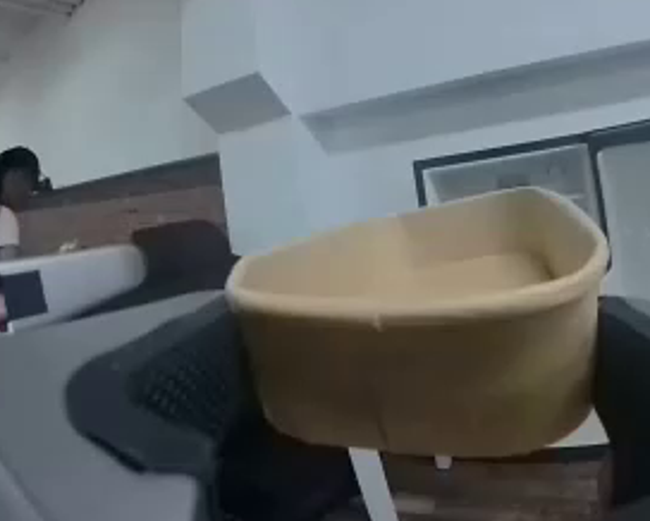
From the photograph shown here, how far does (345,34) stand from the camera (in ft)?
3.432

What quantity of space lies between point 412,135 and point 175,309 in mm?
1223

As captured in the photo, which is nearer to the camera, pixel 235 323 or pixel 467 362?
pixel 467 362

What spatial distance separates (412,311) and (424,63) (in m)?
1.086

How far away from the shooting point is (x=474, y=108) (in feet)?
3.415

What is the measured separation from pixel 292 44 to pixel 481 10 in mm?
689

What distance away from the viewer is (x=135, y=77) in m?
1.800

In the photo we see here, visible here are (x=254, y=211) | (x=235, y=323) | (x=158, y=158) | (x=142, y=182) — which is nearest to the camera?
(x=235, y=323)

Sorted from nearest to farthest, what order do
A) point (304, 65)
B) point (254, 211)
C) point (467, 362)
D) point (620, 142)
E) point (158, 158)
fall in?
point (467, 362) < point (620, 142) < point (304, 65) < point (254, 211) < point (158, 158)

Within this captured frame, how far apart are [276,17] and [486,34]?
74.4cm

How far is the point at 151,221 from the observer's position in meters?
2.119

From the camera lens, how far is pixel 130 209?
2.221 meters

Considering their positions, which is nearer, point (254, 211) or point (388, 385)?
point (388, 385)

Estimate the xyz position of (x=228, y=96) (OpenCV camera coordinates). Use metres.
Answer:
(-0.366, -0.550, 1.210)

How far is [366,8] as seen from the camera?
982 millimetres

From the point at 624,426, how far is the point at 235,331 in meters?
0.091

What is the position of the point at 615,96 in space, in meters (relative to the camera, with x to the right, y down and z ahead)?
(0.890, -0.456, 0.794)

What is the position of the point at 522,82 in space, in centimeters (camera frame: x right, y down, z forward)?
(62.3, -54.8, 93.4)

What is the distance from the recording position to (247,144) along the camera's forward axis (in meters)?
1.345

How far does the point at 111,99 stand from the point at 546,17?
229.5cm

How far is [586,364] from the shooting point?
0.070 m

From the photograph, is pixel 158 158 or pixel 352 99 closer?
pixel 352 99

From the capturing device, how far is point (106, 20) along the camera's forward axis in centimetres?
193.1
